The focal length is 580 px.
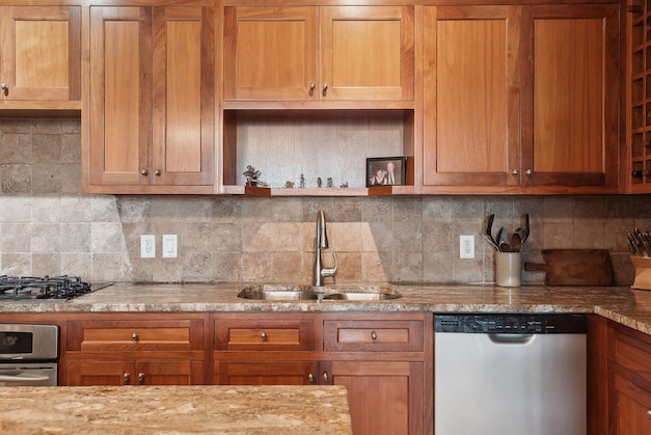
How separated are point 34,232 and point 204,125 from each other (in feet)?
3.69

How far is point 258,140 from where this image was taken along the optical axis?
2990mm

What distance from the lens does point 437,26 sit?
8.63 ft

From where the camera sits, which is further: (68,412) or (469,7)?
(469,7)

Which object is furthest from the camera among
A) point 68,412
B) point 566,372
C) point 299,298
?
point 299,298

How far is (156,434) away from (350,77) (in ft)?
6.69

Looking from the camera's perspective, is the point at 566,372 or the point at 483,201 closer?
the point at 566,372

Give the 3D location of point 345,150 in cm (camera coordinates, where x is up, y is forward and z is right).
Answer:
(35, 299, 10)

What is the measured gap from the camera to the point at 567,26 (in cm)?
263

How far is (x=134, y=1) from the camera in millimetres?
2637

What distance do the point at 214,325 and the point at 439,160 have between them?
1.22m

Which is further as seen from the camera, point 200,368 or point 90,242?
point 90,242

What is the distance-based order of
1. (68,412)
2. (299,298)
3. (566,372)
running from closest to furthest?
1. (68,412)
2. (566,372)
3. (299,298)

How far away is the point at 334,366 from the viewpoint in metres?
2.33

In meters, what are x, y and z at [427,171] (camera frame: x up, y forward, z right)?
(0.21, 2.62, 0.46)

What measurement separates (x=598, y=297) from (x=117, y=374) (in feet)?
6.67

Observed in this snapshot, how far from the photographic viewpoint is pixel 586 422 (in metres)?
2.28

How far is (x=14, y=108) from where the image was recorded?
2639mm

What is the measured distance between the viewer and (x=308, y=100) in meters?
2.64

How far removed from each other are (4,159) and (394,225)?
2027 millimetres

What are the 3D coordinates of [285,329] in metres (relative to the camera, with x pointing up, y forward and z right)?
(-0.45, 2.34, -0.16)

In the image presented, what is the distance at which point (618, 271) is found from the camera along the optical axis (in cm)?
296

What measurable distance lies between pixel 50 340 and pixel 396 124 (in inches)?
73.7
